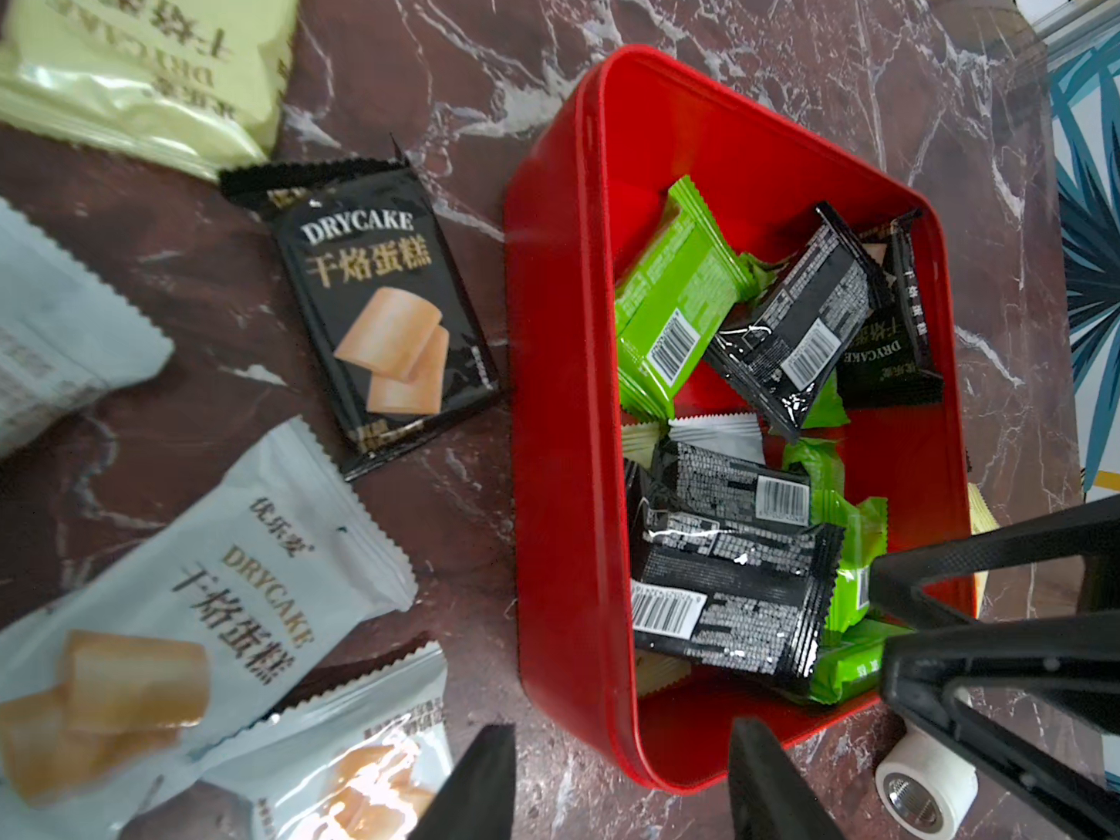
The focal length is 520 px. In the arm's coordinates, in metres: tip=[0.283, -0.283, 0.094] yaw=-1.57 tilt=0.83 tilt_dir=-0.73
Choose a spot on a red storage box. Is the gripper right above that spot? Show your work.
Red storage box: pixel (562, 404)
Where the gripper would land: (467, 652)
Gap right in the picture ≈ 0.010 m
Gap up in the picture ≈ 0.066 m
Picture right, in the arm's axes = (cos(yaw), sin(yaw)) = (cos(-1.57), sin(-1.57)) = (0.001, -1.000)
Picture up, in the arm's axes = (-sin(yaw), cos(yaw)) = (1.000, 0.001)
Move = gap right × picture right + gap up × picture up = 0.010 × (0.001, -1.000) + 0.066 × (1.000, 0.001) = (0.066, -0.010) m
Goal = tip + move = (0.283, -0.283) + (0.066, -0.010) = (0.349, -0.293) m
Distance to move = √(0.066² + (-0.010)²) = 0.067 m
Lined up (within 0.02 m)? 0.067 ≥ 0.02, so no
